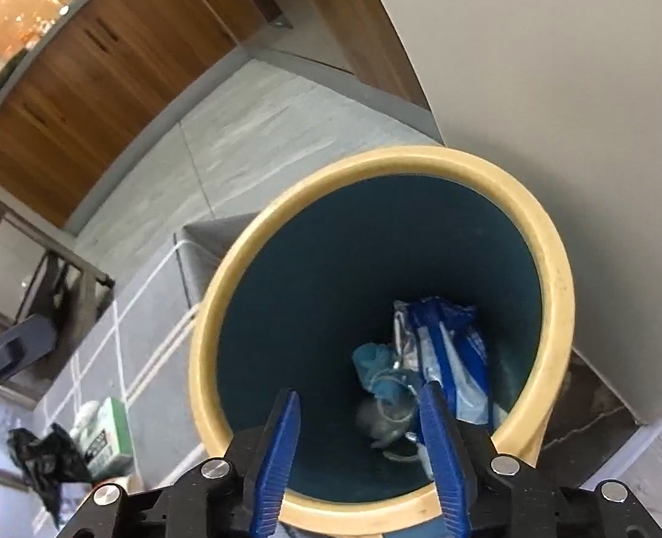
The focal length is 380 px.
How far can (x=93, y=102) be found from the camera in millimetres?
1275

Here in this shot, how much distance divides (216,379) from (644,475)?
0.43 m

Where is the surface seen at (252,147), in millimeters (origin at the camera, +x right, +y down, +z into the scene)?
(-217, -334, 981)

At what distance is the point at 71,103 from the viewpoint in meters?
1.22

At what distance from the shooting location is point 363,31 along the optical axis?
1.639ft

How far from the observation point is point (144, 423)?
1.020ft

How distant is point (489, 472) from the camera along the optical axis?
0.07m

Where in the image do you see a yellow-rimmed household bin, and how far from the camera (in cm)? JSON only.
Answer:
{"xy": [557, 278], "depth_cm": 16.1}

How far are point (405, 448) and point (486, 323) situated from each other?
16.1 cm

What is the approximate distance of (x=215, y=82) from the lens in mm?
1503

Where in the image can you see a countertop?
(62, 24)

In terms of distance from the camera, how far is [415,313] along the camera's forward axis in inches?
15.46

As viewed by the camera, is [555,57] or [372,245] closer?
[555,57]

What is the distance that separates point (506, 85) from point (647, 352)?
0.22m

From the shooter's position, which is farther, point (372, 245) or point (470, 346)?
point (470, 346)

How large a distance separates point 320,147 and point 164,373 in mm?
622

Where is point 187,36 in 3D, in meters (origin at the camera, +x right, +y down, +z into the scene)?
(-0.629, -1.005, 1.309)

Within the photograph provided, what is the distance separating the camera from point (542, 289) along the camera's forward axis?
170 millimetres

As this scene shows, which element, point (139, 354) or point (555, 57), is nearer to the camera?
point (555, 57)
